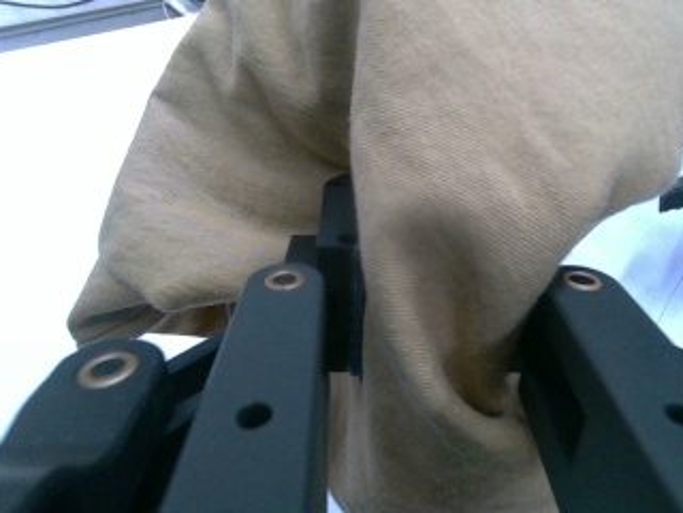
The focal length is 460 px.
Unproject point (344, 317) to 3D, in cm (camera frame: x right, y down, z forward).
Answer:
(0.1, 1.2, 9.2)

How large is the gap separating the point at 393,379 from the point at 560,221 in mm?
37

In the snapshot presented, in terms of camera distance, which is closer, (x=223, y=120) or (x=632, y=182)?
(x=632, y=182)

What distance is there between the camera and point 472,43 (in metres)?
0.07

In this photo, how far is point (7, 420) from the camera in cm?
20.1

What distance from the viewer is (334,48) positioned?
95 millimetres

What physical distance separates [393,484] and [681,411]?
5.4 centimetres

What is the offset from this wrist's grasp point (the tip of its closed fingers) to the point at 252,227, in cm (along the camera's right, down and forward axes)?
(-3.4, -0.2, 0.6)

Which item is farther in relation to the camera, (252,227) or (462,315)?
(252,227)

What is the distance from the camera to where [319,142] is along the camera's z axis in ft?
0.35

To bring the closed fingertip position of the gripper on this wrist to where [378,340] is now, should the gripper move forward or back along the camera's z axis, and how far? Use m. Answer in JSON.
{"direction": "back", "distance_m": 0.028}

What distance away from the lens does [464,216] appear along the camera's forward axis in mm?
65

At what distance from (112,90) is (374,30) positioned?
329 millimetres

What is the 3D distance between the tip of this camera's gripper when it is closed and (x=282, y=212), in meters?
0.03

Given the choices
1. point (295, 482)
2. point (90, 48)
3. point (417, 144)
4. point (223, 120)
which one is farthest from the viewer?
point (90, 48)

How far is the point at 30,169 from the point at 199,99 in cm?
22.9

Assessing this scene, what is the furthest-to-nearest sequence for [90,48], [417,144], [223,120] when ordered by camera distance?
1. [90,48]
2. [223,120]
3. [417,144]

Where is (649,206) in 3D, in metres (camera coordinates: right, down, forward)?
(0.262, -0.043, 0.374)

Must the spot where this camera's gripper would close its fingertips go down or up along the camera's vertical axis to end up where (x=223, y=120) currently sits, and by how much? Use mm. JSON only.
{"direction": "up", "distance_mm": 27}

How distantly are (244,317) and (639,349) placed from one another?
5.8cm

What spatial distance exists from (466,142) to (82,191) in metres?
0.28

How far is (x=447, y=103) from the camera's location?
0.221 feet

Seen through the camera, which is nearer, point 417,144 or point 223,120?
point 417,144

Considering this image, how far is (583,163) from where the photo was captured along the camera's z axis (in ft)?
0.21

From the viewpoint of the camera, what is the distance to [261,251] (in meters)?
0.11

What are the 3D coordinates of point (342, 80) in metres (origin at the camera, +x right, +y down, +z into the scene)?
(0.000, -0.037, 0.098)

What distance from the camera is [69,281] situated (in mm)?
244
